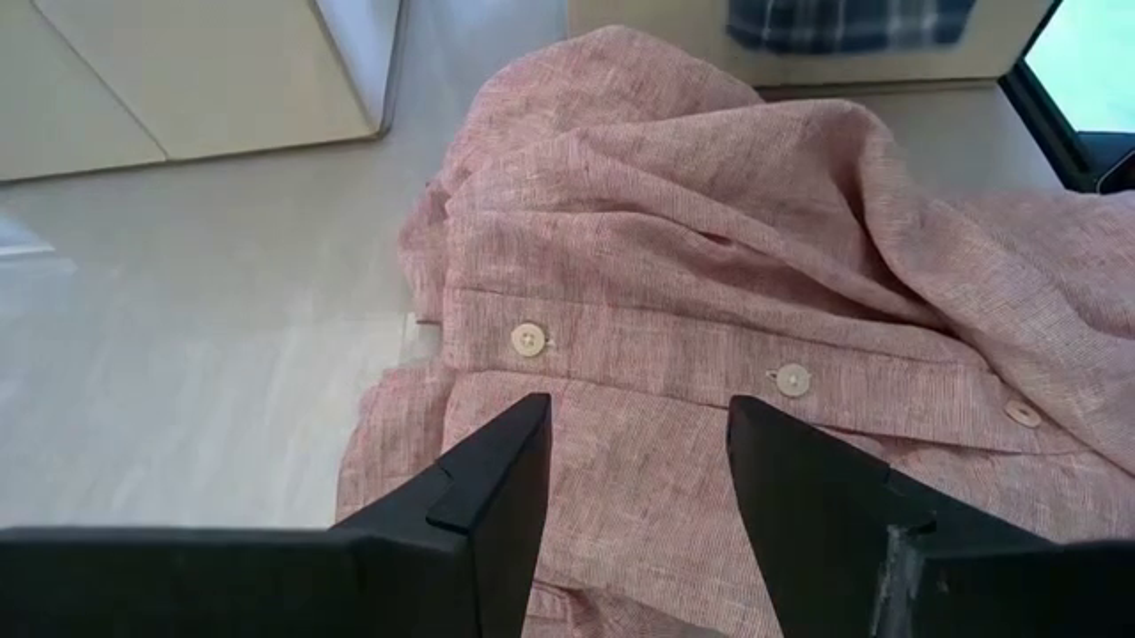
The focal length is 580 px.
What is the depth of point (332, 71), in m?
0.347
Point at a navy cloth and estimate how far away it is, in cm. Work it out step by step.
Position in the image: (813, 27)
Edges: (727, 27), (963, 27)
Apparent span = 963 - 727 = 236 px
Actual span ≈ 14.6 cm
Distance = focal length × actual span / apparent span = 580 × 14.6 / 236 = 35.9 cm
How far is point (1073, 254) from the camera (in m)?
0.269
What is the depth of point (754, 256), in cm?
23.3
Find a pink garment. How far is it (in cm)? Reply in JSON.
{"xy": [660, 215], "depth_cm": 22.5}
